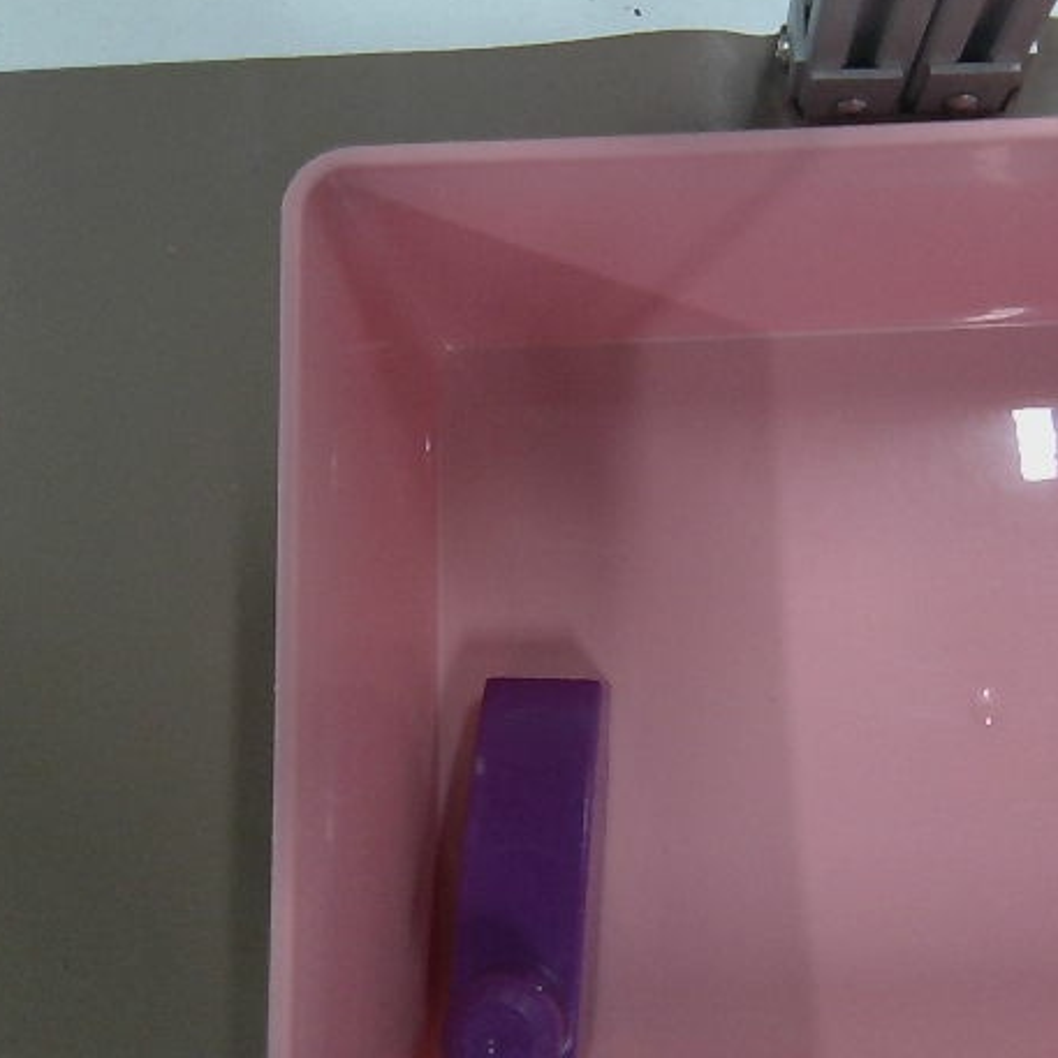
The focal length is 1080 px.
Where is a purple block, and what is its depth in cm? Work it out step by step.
Position in the image: (524, 913)
Edges: (462, 863), (591, 876)
Apparent size = sqrt((591 - 462)^2 + (876 - 863)^2) = 130 px
Actual size ≈ 3.1 cm
Depth = focal length * actual size / apparent size = 1080 * 3.1 / 130 = 25.8 cm
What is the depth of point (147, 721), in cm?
30.8
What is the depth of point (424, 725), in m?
0.289
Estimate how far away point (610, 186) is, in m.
0.233
